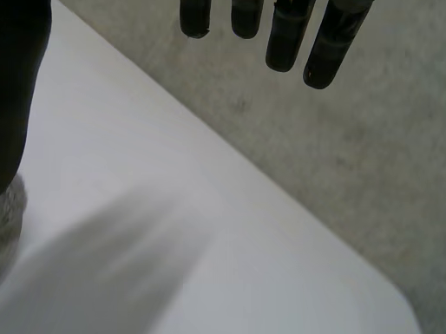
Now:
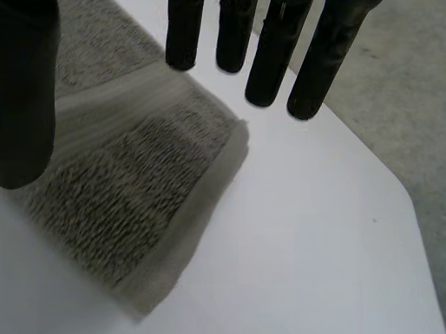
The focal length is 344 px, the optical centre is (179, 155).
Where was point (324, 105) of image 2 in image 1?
[291, 198]
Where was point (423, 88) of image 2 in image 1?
[380, 180]
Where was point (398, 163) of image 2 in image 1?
[369, 251]
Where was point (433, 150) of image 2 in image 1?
[399, 237]
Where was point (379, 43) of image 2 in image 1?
[334, 141]
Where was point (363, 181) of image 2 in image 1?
[338, 280]
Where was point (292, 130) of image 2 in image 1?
[263, 239]
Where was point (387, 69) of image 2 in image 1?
[345, 164]
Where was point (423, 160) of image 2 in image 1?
[392, 246]
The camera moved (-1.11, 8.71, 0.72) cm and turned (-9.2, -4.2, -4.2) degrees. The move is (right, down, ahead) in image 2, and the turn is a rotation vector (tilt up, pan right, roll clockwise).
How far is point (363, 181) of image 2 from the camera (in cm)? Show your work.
Same point in image 1: (338, 280)
Lens distortion: small
Without the rotation = (338, 280) rotated by (9.2, 4.2, 4.2) degrees = (354, 236)
Shift in y = 236 - 181 = 55 px
Pixels from centre = 236 - 155 = 81 px
Depth = (focal length * move down - pixels from centre * move ahead) / shift = (344 * 8.71 - 81 * 0.72) / 55 = (2996.24 - 58.32) / 55 = 2937.92 / 55 = 53.4 cm
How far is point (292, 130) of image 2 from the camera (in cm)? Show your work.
Same point in image 1: (263, 239)
Lens distortion: small
Without the rotation = (263, 239) rotated by (9.2, 4.2, 4.2) degrees = (283, 190)
Shift in y = 190 - 130 = 60 px
Pixels from centre = 190 - 155 = 35 px
Depth = (focal length * move down - pixels from centre * move ahead) / shift = (344 * 8.71 - 35 * 0.72) / 60 = (2996.24 - 25.2) / 60 = 2971.04 / 60 = 49.5 cm
